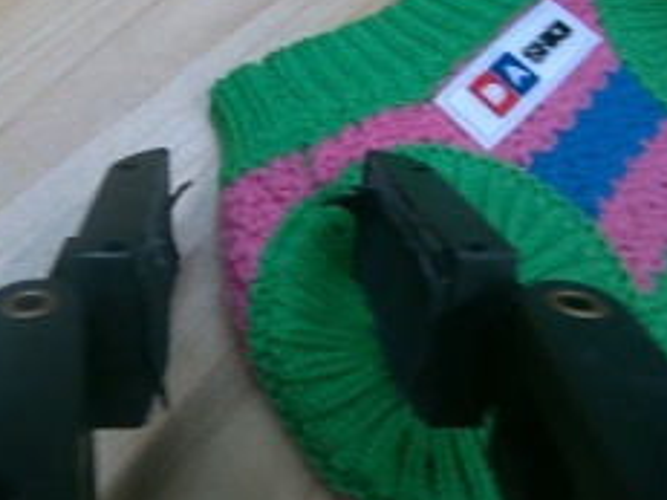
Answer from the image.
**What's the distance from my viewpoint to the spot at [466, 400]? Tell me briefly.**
Close to 78 mm.

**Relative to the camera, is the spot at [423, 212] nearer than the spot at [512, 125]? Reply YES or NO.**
YES

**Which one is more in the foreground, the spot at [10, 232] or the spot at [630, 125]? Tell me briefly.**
Going with the spot at [10, 232].

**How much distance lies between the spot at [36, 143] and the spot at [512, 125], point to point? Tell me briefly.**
Straight line: 90 mm.

